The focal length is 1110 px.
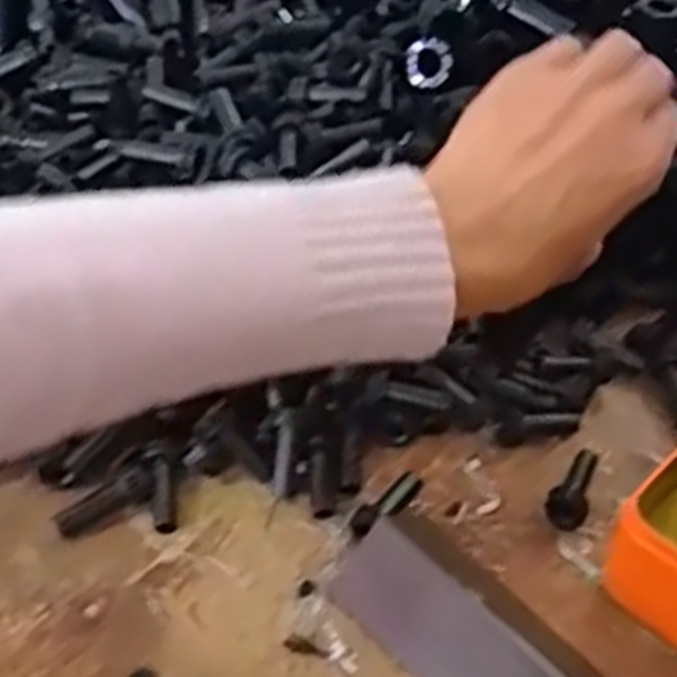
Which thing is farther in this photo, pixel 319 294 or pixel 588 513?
pixel 588 513

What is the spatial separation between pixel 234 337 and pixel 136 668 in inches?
5.74

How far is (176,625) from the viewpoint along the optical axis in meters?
0.433

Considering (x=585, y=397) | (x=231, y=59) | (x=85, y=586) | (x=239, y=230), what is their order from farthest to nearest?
1. (x=231, y=59)
2. (x=585, y=397)
3. (x=85, y=586)
4. (x=239, y=230)

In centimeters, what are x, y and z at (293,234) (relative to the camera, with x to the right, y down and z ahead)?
(-1.4, -3.3, 35.9)

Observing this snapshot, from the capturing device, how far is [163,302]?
1.094 feet

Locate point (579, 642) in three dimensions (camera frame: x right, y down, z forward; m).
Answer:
(0.094, 0.119, 0.427)

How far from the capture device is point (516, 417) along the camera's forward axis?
485 millimetres

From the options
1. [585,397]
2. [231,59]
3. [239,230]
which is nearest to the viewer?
[239,230]

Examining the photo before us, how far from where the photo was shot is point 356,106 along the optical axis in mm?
533

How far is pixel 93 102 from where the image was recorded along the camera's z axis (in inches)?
22.71

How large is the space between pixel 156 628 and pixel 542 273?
200 mm

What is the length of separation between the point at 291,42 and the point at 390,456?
0.226 meters

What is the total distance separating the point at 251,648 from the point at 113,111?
0.285m

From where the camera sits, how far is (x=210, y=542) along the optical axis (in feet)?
1.502

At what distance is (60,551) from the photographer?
0.454 metres

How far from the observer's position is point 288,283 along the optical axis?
35.3 centimetres

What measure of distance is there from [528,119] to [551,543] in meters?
0.177

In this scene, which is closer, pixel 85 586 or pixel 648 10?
pixel 85 586

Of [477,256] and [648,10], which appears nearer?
[477,256]

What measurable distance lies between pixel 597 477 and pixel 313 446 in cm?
12.5

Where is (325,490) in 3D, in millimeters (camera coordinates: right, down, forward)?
(-5, 64, 470)

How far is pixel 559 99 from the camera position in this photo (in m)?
0.406
